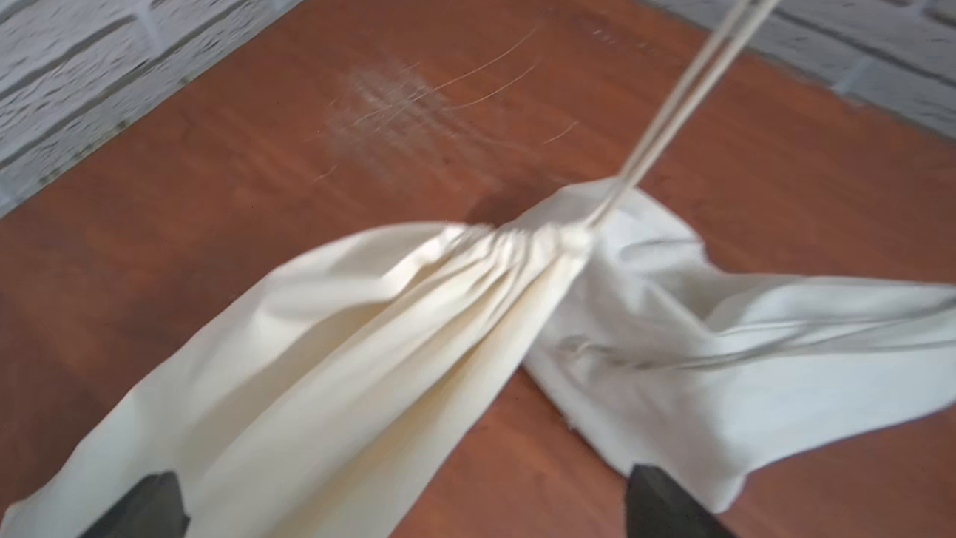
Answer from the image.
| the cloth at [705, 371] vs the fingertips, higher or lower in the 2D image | higher |
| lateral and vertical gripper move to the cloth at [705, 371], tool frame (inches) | right: 5.2, then down: 2.9 |
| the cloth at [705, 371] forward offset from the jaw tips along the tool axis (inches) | 4.1 |
